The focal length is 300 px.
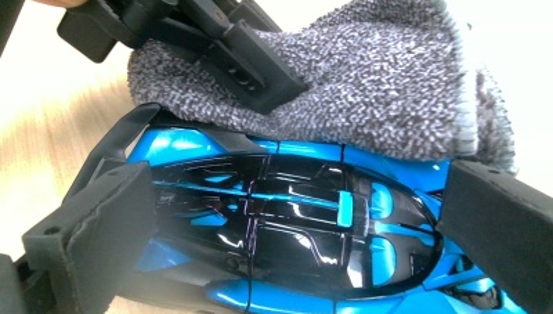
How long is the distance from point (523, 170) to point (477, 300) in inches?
3.12

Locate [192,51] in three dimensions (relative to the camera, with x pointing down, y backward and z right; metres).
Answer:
(-0.036, -0.102, -0.029)

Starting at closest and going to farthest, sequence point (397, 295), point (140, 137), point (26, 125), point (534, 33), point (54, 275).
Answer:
point (54, 275)
point (397, 295)
point (140, 137)
point (26, 125)
point (534, 33)

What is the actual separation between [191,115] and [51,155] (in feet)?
0.286

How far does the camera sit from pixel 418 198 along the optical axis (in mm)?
100

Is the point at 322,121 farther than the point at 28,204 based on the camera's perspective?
No

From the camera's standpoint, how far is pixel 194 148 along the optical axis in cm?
11.0

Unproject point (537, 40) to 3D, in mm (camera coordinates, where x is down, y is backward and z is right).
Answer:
(-69, -179, 154)

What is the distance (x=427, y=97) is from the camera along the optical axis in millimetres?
99

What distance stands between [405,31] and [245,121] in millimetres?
72

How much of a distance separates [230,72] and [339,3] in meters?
0.140

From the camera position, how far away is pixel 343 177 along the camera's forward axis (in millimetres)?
99

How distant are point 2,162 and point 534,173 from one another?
0.250m

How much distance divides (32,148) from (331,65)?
15.4cm

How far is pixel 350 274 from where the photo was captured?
0.085 metres

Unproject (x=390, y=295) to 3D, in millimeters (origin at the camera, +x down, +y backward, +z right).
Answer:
(39, -86, 32)

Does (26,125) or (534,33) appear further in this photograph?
(534,33)

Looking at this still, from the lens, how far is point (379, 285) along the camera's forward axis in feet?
0.282

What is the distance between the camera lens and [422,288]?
0.087m

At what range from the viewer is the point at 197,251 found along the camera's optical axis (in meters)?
0.089

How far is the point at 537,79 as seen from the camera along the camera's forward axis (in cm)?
16.2

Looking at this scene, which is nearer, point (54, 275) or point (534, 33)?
point (54, 275)

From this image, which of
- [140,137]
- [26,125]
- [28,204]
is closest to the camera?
[140,137]
